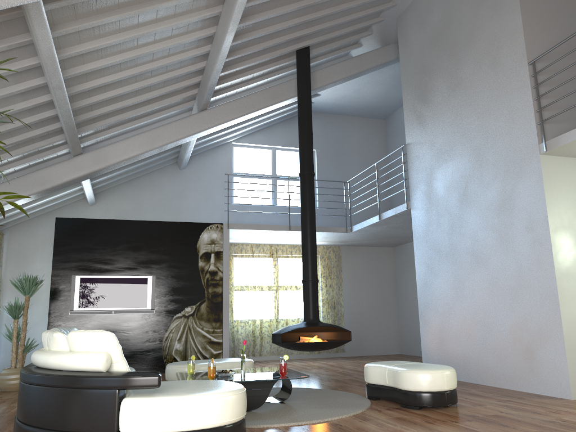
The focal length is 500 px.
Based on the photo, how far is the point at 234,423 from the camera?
3.27 m

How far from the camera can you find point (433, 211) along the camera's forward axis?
720 centimetres

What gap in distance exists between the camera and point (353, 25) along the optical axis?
8222 millimetres

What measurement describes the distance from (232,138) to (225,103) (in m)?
3.31

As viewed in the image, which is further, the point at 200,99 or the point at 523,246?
the point at 200,99

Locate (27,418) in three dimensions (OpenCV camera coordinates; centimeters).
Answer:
(-176, 137, 336)

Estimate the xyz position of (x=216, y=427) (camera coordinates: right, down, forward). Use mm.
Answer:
(-453, 1337, 3149)

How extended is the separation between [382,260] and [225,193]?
13.3 feet

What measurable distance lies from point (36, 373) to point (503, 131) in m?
5.35

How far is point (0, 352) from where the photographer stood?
918cm

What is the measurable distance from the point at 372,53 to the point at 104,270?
607 cm

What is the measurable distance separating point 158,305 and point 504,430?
624 centimetres

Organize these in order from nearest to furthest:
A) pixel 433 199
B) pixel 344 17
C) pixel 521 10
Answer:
pixel 521 10
pixel 433 199
pixel 344 17

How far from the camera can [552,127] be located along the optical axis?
548 cm

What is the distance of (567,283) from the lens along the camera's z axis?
201 inches

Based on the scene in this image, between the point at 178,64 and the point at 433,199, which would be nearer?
the point at 178,64

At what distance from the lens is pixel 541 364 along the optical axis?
5205mm

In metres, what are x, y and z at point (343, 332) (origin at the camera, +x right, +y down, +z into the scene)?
(0.84, 1.74, 7.44)

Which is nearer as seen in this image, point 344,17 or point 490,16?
point 490,16

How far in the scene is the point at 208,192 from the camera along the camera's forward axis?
1098 centimetres

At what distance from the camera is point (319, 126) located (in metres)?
12.1

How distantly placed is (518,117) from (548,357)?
8.63ft

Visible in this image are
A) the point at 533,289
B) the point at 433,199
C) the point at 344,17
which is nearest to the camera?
the point at 533,289
